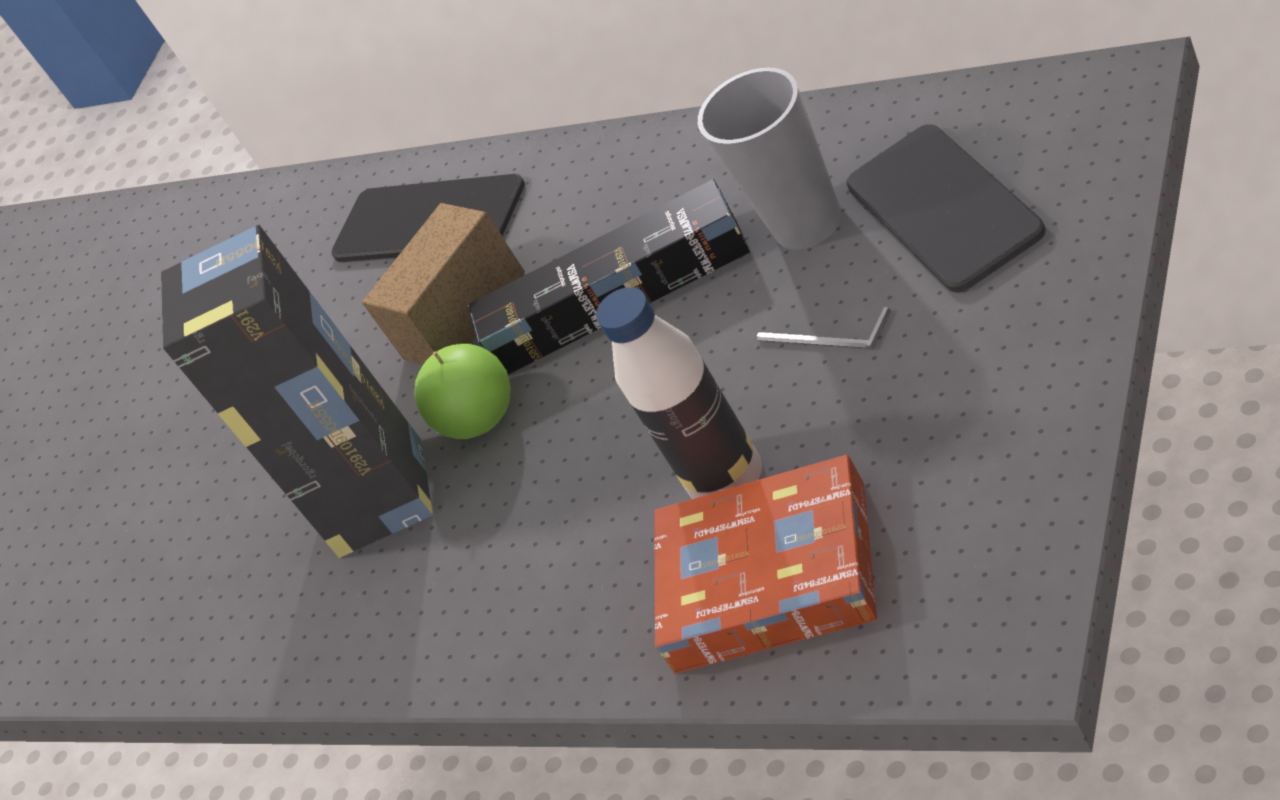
<question>distance from camera to the box at <762, 565> (centimetres)?</question>
<answer>123 cm.</answer>
<question>The hex key at <831, 341> vs the phone at <410, 206>, which is nearer the lens?</question>
<answer>The hex key.</answer>
<question>I'd like to know which is nearer the camera: the bottle at <676, 397> or point <385, 226>.</question>
<answer>The bottle at <676, 397>.</answer>
<question>Taking depth into account, what's the distance between point <58, 381> and the phone at <410, 206> (centimetres)?</question>
<answer>31 cm.</answer>
<question>Need to know if point <721, 751> is further from the camera than point <791, 603>.</question>
<answer>Yes.</answer>
<question>What is the distance between the hex key at <831, 341> and the bottle at <676, 397>, measured point to point (centimetres)?</question>
<answer>15 cm.</answer>
